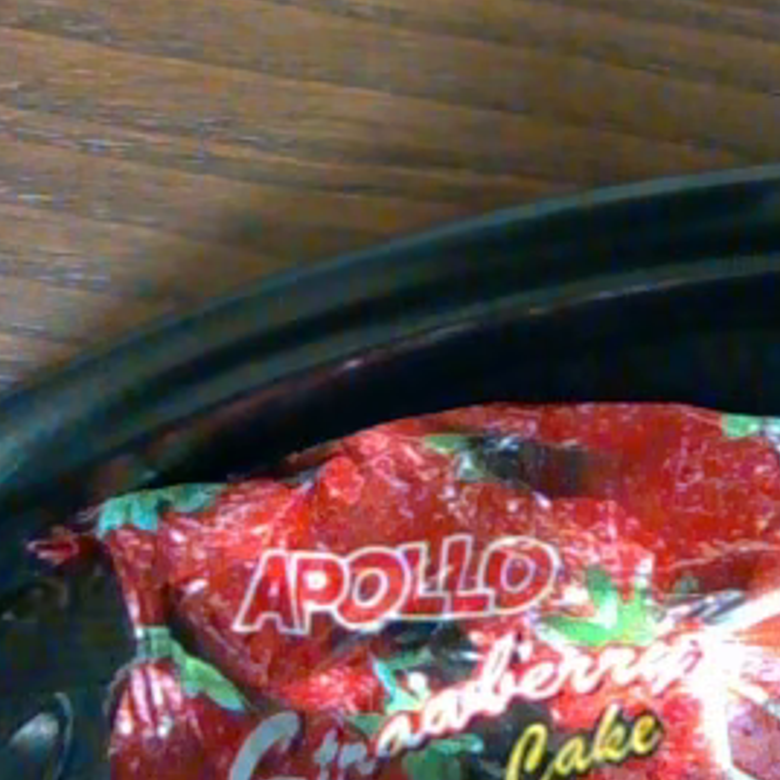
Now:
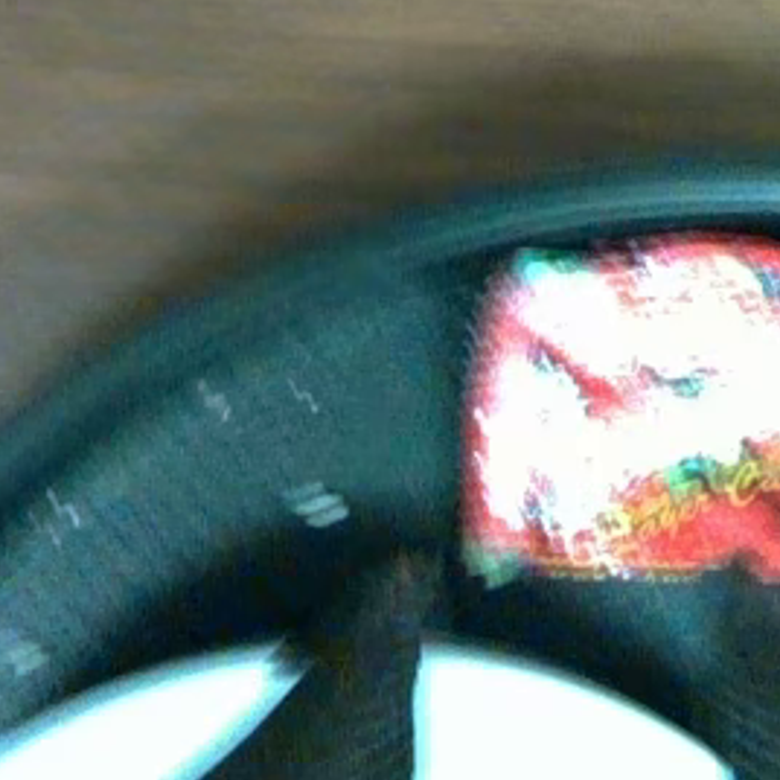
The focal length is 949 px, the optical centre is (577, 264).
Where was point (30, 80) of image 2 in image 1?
out of view
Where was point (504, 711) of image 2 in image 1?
out of view
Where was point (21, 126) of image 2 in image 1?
out of view
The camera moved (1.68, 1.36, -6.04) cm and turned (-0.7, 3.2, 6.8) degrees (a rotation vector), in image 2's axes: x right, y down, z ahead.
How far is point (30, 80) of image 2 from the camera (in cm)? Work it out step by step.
In image 1: out of view, so can't triangulate
Estimated depth ~ 15.3 cm
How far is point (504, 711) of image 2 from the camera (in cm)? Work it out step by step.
In image 1: out of view, so can't triangulate
Estimated depth ~ 15.5 cm
